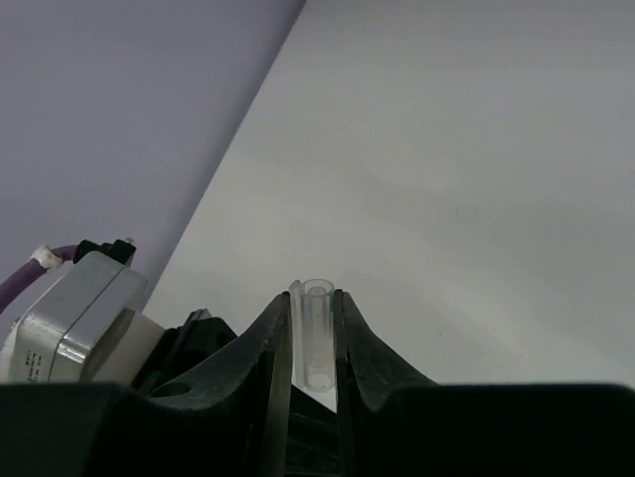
Could you figure out which of point (561, 363) and point (191, 194) is farther away?

Point (191, 194).

Range to point (39, 330)? Roughly is fine.

15 centimetres.

Can you tell how far point (51, 337) is from the camera? Roughly is fine.

15 centimetres.

Estimate depth: point (288, 334). Roughly is fine.

12 centimetres.

Give me the direct distance from point (39, 330) to point (288, 334). Roughly is fine.

9 centimetres.

I'd like to know the distance between point (307, 115) and point (388, 91). Roughly is fine.

13 centimetres.

I'd like the distance from the camera to point (388, 91). Roughly is fine.

51 centimetres.

What distance is point (307, 115) from the camera at? Roughly is fine.

60 centimetres.

